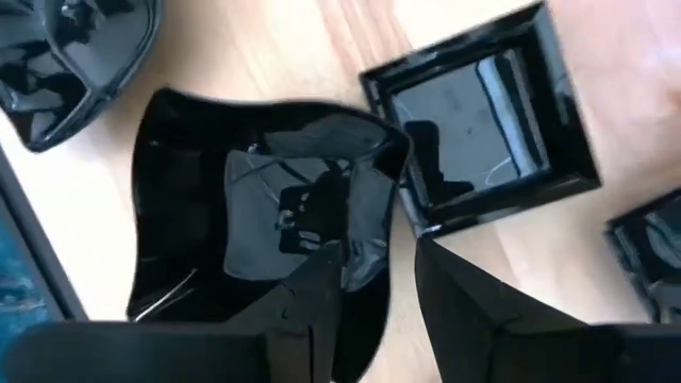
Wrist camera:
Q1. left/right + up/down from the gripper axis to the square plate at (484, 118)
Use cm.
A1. You'd move 4.0 cm to the right and 3.8 cm up.

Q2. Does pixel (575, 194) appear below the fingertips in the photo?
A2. No.

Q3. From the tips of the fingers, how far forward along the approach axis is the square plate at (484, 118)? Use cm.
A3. Roughly 2.9 cm.

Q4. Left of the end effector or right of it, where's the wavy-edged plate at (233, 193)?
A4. For the wavy-edged plate at (233, 193), it's left.

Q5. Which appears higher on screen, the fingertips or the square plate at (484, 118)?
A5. The square plate at (484, 118) is higher in the 2D image.

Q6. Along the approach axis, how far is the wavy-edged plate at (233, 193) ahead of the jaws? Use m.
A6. Estimated 0.023 m.

